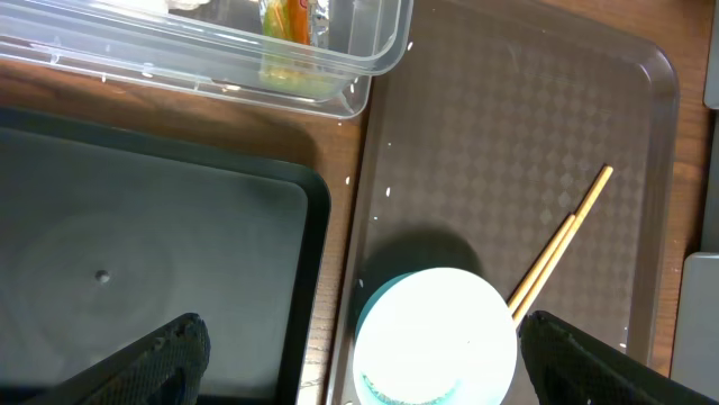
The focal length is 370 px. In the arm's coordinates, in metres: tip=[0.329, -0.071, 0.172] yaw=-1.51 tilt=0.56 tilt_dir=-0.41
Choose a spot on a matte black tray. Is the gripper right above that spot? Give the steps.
Matte black tray: at (161, 228)
Going straight down, the gripper lands at: (293, 256)
Error right in the picture ≈ -0.088 m
Error up in the picture ≈ 0.020 m
Picture right, in the arm's axes = (cos(yaw), sin(yaw)) = (cos(-1.51), sin(-1.51)) = (0.061, -0.998)
Picture up, in the arm's axes = (-sin(yaw), cos(yaw)) = (0.998, 0.061)
Move = error right × picture right + error up × picture up = -0.088 × (0.061, -0.998) + 0.020 × (0.998, 0.061) = (0.015, 0.089) m
New position = tip + move = (0.329, -0.071) + (0.015, 0.089) = (0.344, 0.018) m
Length of the move = √(0.015² + 0.089²) = 0.090 m
Lined up (within 0.02 m)? 0.090 ≥ 0.02, so no
